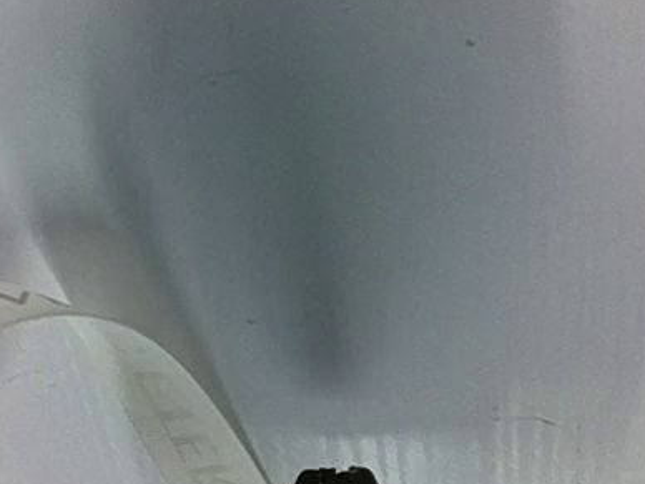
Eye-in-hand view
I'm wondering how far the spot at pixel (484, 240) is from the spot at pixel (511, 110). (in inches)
approx 0.9 inches
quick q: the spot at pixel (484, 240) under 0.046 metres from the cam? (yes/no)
No.
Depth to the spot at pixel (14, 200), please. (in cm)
Approximately 10.3 centimetres.
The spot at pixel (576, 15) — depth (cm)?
Close to 8.4 centimetres.
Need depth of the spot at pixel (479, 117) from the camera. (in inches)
3.6 inches, roughly.
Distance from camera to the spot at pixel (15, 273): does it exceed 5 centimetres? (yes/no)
Yes.
